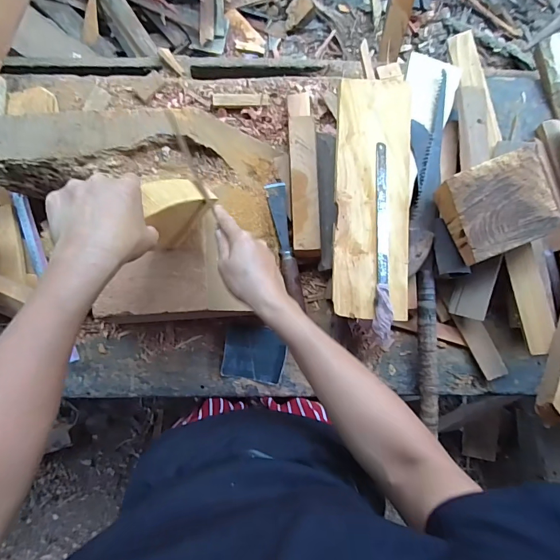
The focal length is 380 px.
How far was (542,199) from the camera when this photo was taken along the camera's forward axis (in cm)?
59.8

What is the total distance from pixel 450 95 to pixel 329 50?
0.889 metres

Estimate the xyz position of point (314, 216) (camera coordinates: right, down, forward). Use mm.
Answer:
(61, -110, 683)

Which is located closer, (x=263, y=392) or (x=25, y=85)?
(x=263, y=392)

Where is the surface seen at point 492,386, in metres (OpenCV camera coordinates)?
(0.401, 0.202, 0.719)

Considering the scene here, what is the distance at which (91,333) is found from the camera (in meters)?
0.695

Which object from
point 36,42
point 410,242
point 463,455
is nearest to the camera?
point 410,242

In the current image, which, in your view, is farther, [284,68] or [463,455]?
[463,455]

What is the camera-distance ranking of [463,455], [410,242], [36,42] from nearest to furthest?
[410,242] < [36,42] < [463,455]

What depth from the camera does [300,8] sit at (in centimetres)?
140.3

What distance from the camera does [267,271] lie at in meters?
0.426

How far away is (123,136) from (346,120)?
1.150 feet

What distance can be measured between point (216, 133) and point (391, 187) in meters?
0.302

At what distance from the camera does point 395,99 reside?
2.189ft

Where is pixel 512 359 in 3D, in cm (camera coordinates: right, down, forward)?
(44.1, 15.2, 72.4)

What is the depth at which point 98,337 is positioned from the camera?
0.696 metres

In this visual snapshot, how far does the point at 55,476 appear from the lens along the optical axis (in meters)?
1.244

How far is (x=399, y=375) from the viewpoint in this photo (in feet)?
2.353

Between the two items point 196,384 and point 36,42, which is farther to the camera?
point 36,42

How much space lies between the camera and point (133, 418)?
4.177ft

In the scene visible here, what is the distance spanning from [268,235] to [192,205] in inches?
9.25

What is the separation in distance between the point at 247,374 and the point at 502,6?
1685mm

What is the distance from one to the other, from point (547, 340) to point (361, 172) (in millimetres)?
419
